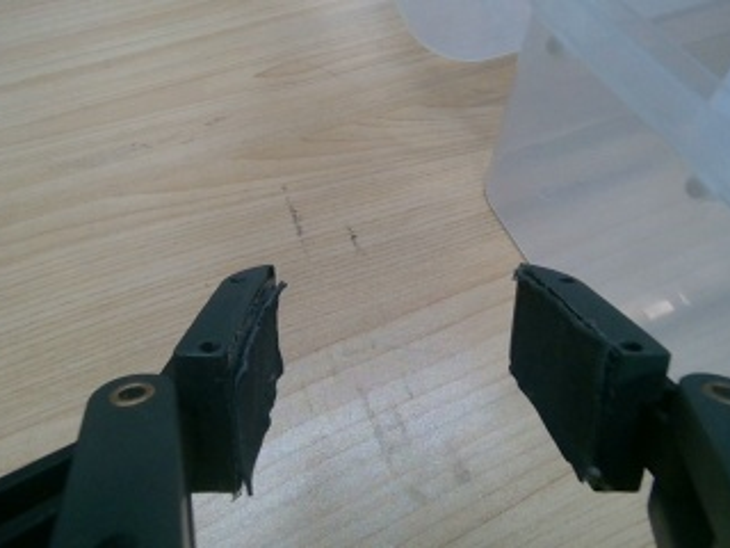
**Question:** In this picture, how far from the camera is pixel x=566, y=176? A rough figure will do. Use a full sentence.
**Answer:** The picture puts pixel x=566, y=176 at a depth of 17cm.

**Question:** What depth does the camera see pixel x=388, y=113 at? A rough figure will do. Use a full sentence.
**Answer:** From the lens, pixel x=388, y=113 is about 25cm away.

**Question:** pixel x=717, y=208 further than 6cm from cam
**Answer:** Yes.

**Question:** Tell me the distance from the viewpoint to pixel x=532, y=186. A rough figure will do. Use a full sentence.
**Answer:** By my estimate, pixel x=532, y=186 is 19cm from the camera.

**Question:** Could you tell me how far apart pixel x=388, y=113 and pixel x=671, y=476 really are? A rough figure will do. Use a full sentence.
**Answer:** The distance separating pixel x=388, y=113 and pixel x=671, y=476 is roughly 22cm.

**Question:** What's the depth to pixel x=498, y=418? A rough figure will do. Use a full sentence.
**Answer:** From the viewpoint of this photo, pixel x=498, y=418 is 18cm away.

